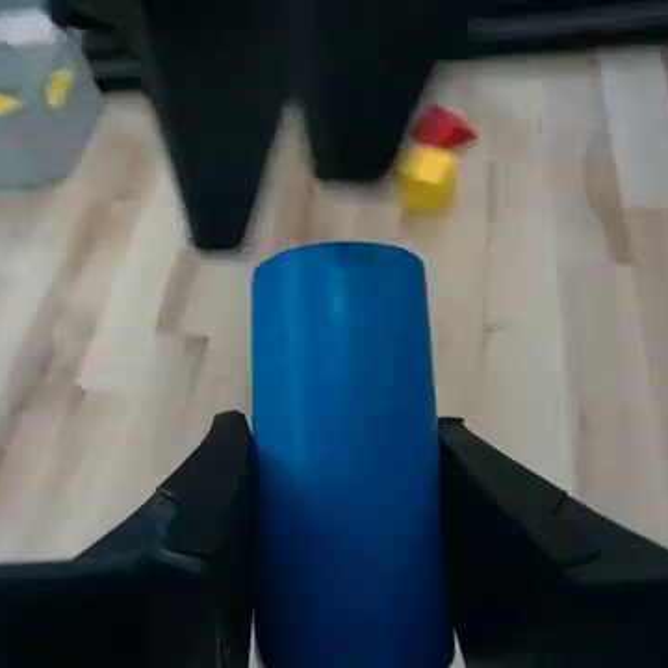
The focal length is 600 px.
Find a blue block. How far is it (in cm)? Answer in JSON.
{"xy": [346, 418], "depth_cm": 8.0}
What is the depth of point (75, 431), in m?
0.386
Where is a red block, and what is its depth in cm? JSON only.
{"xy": [444, 130], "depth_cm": 44.7}
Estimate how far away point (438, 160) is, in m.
0.409
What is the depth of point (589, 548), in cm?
6.2
